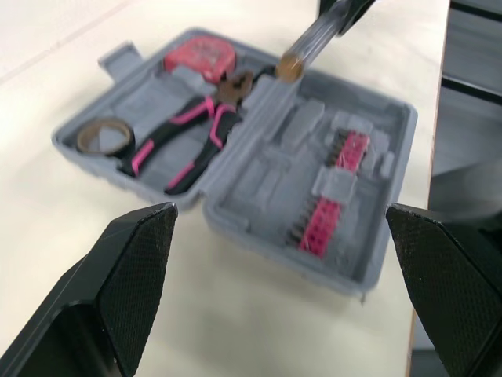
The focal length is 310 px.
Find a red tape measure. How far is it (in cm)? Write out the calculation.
Location: (198, 53)
Edges: (174, 49), (234, 65)
Span in the image = √((234 - 174)² + (65 - 49)²) = 62 px
Real span ≈ 6.1 cm
Depth = focal length · real span / span in the image = 310 · 6.1 / 62 = 30.5 cm
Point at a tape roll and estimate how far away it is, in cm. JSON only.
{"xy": [105, 135], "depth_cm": 24.3}
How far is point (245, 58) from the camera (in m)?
0.320
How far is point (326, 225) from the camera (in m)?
0.208
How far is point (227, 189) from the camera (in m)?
0.221
